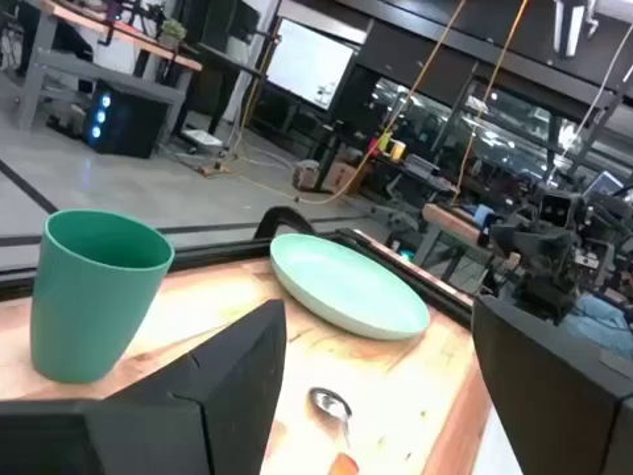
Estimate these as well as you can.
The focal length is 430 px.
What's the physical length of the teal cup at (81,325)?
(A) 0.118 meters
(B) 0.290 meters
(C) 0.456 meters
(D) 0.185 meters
(A)
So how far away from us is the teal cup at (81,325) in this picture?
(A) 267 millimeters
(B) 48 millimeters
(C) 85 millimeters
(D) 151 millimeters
(A)
